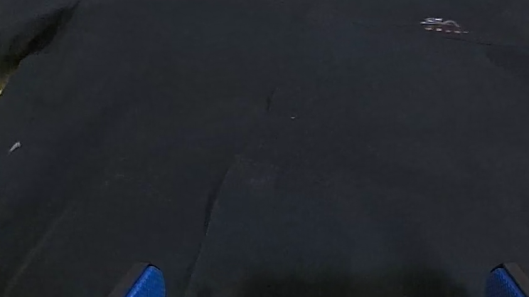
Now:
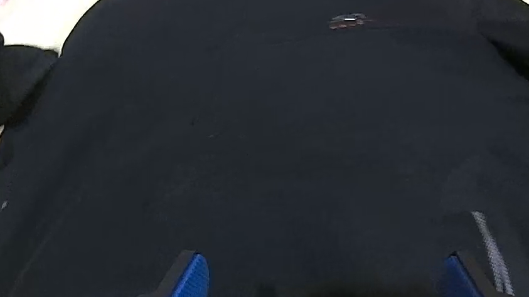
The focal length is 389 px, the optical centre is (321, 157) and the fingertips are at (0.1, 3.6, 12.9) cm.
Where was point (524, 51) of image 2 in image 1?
out of view
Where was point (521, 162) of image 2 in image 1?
out of view
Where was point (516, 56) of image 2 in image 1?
out of view
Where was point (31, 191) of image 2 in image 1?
[49, 135]
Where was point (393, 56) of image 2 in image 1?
[492, 77]
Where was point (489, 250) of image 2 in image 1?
out of view
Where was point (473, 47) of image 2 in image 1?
out of view
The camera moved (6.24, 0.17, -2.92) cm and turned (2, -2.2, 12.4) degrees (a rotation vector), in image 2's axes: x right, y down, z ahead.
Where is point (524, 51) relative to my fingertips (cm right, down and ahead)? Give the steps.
In image 1: out of view, so can't triangulate
Depth by eye ≈ 24.4 cm
Right of the camera ≈ 14.6 cm
Down from the camera ≈ -7.7 cm
From the fingertips = (right, down, depth) - fingertips = (14.6, -7.7, 24.4) - (0.1, 3.6, 12.9) = (14.5, -11.3, 11.5) cm
Would the fingertips close on that exact spot? no
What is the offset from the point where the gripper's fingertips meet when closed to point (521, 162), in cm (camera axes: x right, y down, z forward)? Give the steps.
In image 1: out of view, so can't triangulate
Depth by eye ≈ 20.4 cm
Right of the camera ≈ 11.6 cm
Down from the camera ≈ 0.3 cm
From the fingertips = (right, down, depth) - fingertips = (11.6, 0.3, 20.4) - (0.1, 3.6, 12.9) = (11.5, -3.3, 7.5) cm
Would the fingertips close on that exact spot? no
